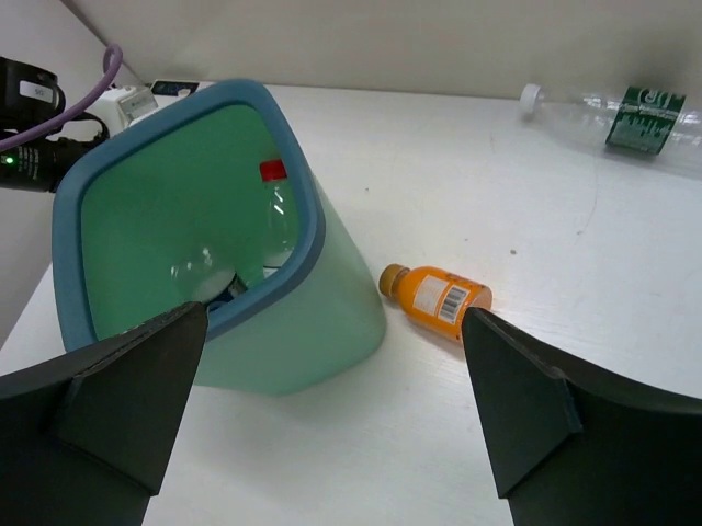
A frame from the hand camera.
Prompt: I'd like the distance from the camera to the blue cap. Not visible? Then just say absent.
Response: absent

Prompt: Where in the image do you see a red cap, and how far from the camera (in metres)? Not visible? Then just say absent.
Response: (x=272, y=170), 0.408 metres

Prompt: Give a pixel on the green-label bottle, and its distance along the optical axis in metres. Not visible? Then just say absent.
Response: (x=636, y=115), 0.450 metres

